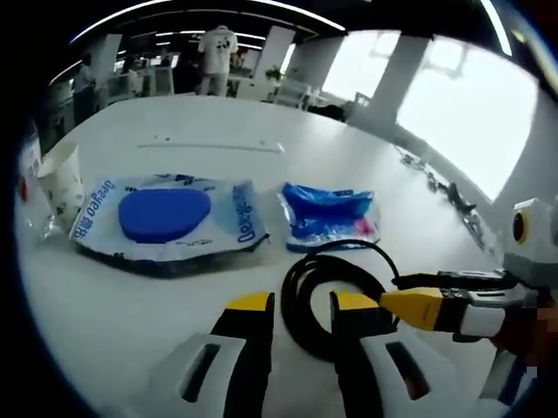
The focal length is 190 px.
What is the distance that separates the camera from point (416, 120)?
1845mm

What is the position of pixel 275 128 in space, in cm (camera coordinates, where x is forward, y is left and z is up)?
(46.7, 5.7, 23.4)

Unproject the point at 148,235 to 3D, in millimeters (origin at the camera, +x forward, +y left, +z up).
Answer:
(121, 128, -19)

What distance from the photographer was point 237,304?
0.295 ft

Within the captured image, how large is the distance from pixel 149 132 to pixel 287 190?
350mm

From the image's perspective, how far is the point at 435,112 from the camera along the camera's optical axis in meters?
1.554

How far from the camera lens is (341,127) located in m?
0.829

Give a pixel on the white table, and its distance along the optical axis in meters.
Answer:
(261, 161), 0.300 meters

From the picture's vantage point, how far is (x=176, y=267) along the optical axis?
0.121 meters

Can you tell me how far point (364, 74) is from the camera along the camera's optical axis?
8.127ft

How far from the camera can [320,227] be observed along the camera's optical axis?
207mm

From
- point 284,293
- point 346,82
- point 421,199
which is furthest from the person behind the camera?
point 346,82

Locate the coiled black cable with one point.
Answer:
[341, 271]

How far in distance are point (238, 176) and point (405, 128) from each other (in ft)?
8.566

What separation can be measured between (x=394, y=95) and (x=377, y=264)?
2.929 meters

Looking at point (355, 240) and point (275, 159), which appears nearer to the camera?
point (355, 240)

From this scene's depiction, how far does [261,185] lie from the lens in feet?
0.808

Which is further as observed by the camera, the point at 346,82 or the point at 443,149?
the point at 346,82

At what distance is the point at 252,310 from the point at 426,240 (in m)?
0.340
